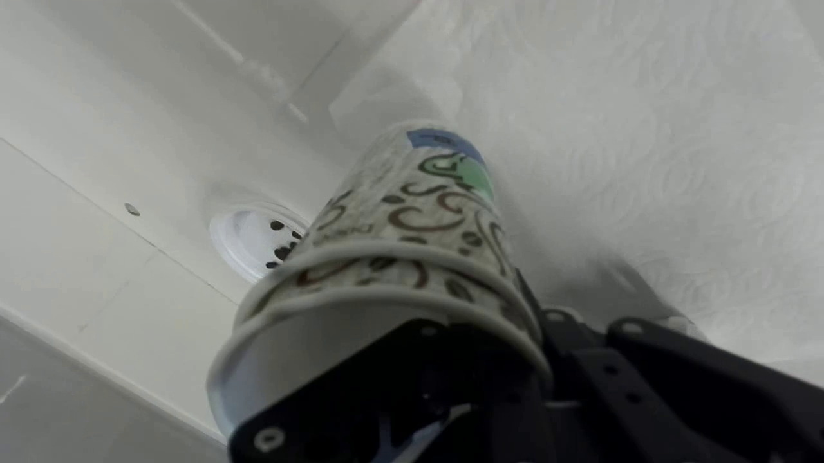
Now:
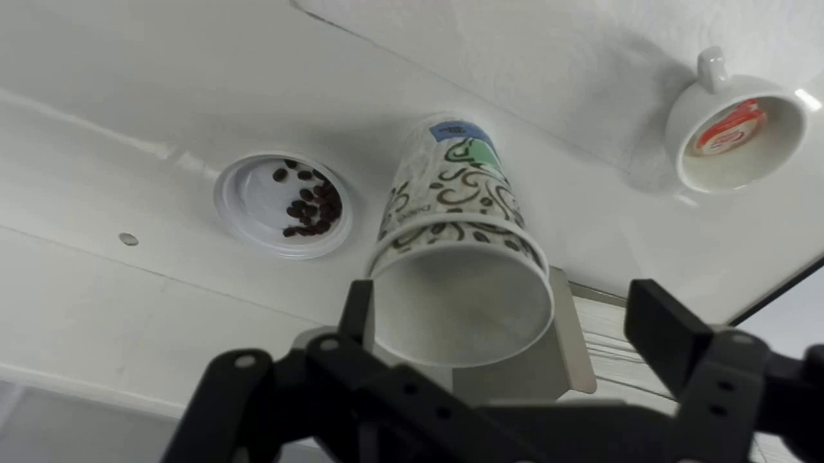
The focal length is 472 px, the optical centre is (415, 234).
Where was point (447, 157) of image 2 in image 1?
moved
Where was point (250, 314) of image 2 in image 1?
[219, 305]
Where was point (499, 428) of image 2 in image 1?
on the gripper
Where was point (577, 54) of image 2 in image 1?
[565, 255]
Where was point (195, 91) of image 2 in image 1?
[222, 139]
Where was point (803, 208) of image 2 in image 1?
hidden
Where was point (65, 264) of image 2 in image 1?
[71, 209]
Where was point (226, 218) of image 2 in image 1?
[219, 236]
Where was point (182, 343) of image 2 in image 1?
[147, 318]
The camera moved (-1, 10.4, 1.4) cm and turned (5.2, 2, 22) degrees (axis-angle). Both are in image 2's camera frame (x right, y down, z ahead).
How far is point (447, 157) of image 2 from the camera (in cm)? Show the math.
In image 1: it moved, so can't triangulate
Depth by eye ≈ 23.4 cm
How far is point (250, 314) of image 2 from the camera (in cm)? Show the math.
In image 1: (219, 305)
Lens distortion: small
Without the rotation = (219, 305) rotated by (-5.2, -2, -22) degrees = (246, 425)
Parallax in y = 425 - 314 = 111 px
Pixels from centre = 425 - 234 = 191 px
Depth = (focal length × move down - pixels from centre × move ahead) / parallax = (472 × 10.4 - 191 × 1.4) / 111 = (4908.8 - 267.4) / 111 = 4641.4 / 111 = 41.8 cm
